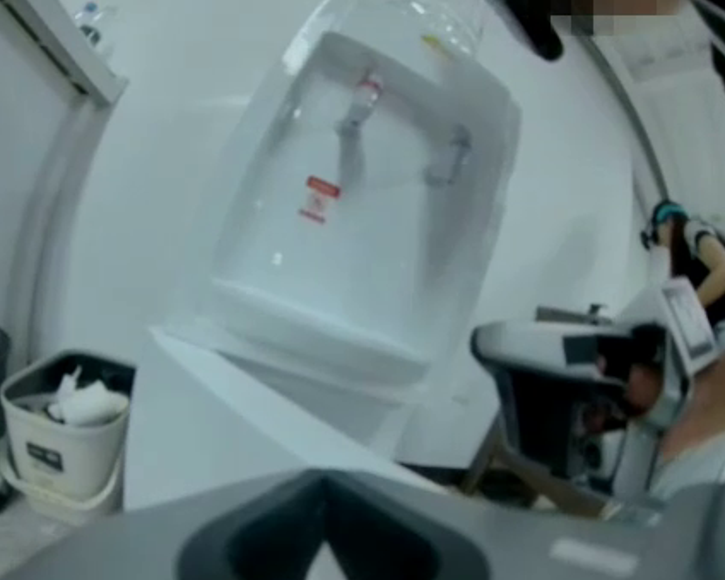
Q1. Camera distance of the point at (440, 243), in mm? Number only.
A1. 304

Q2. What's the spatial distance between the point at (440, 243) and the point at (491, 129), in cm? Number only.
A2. 16.6

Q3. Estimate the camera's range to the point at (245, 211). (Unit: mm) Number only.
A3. 218

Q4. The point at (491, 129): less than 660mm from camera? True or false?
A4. true

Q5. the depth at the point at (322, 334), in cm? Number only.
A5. 19.3

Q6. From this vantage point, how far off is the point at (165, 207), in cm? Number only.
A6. 43.6

